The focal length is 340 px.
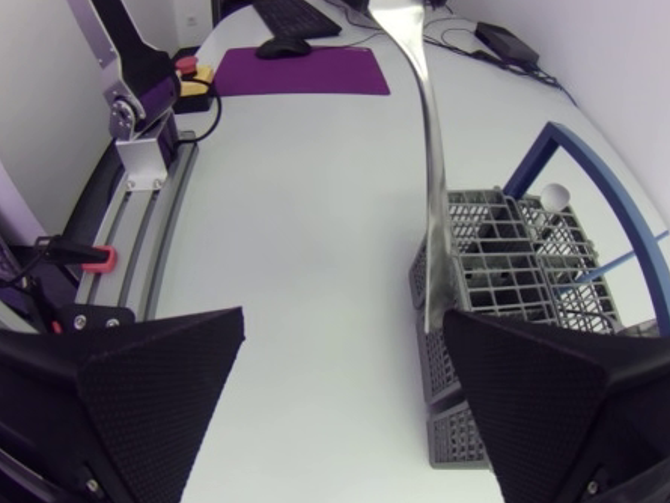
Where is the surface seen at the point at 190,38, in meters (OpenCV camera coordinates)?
(-1.215, -1.724, 2.236)

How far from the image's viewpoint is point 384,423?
10.76 inches

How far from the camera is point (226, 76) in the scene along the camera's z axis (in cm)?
60.6

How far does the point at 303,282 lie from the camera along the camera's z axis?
1.157ft

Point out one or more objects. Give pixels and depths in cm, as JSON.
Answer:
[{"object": "basket", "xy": [512, 246], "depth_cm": 24.6}]

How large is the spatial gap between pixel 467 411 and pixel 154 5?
2676 millimetres

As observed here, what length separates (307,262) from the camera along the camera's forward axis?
367 millimetres

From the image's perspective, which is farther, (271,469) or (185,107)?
(185,107)

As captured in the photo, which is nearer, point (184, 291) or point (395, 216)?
point (184, 291)

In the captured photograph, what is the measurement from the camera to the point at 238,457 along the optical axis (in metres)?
0.247

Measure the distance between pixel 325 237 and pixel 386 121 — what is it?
0.267 meters

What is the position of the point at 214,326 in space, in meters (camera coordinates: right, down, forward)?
(-0.030, 0.019, 0.082)

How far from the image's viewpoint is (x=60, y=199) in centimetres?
113.4

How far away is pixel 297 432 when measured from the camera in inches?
10.42

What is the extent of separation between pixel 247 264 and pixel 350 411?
185 millimetres

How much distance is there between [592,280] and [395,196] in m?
0.266

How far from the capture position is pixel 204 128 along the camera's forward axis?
500 mm

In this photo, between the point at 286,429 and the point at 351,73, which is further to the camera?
the point at 351,73
